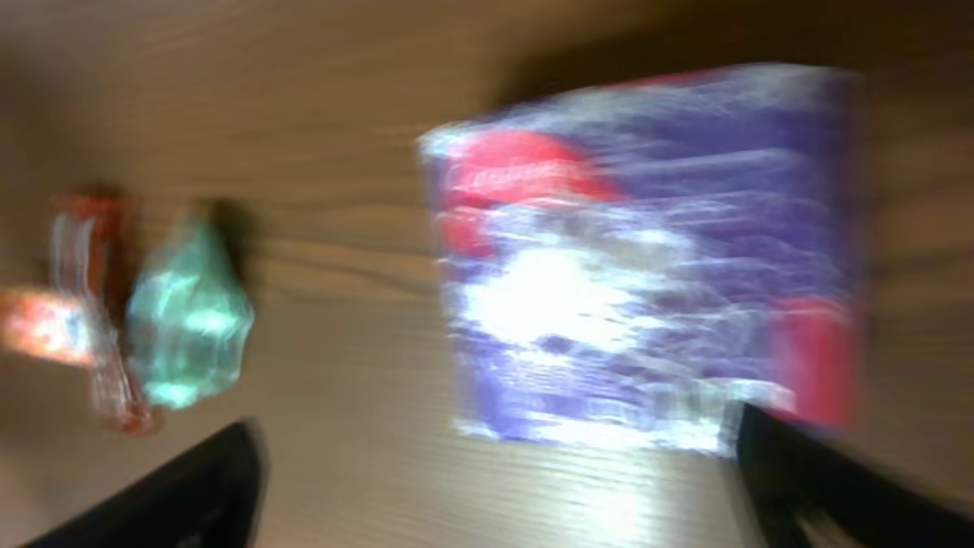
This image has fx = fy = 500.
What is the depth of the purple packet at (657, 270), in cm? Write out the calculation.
True span ≈ 11.2 cm
Endpoints: (630, 83), (684, 448)
Span in the image = √((684 - 630)² + (448 - 83)²) = 369 px
Distance = focal length · true span / span in the image = 500 · 11.2 / 369 = 15.2 cm
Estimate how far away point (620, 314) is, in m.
0.152
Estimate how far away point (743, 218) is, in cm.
13.5
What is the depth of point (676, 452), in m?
0.220
